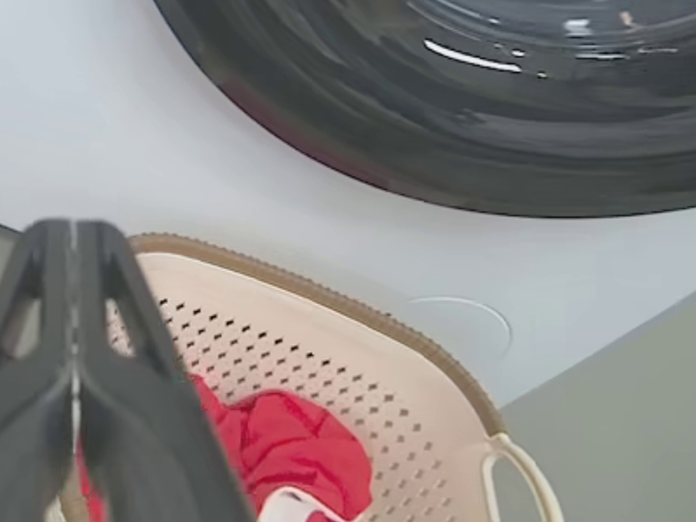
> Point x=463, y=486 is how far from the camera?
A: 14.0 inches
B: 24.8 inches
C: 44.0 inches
B: 24.8 inches
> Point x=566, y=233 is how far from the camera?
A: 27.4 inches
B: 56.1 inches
A: 27.4 inches
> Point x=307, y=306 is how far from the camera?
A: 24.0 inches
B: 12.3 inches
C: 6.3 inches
A: 24.0 inches
